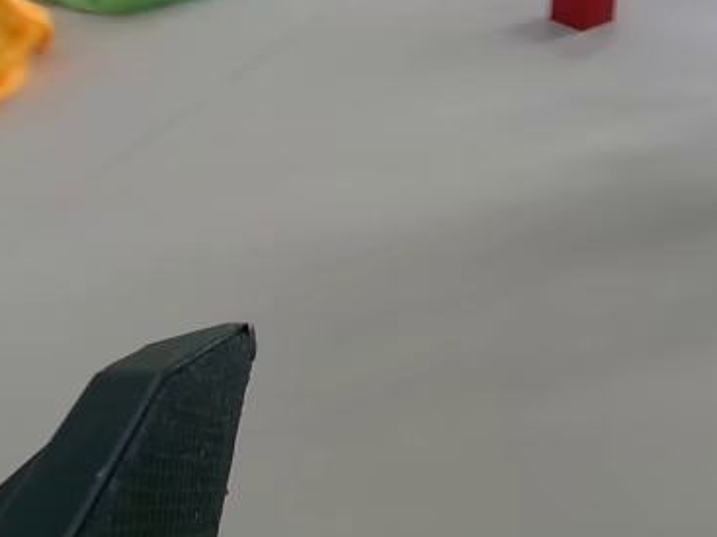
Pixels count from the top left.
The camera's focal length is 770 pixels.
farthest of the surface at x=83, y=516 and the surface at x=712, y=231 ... The surface at x=712, y=231.
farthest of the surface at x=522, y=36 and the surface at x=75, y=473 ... The surface at x=522, y=36.
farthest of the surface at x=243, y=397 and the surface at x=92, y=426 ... The surface at x=243, y=397.
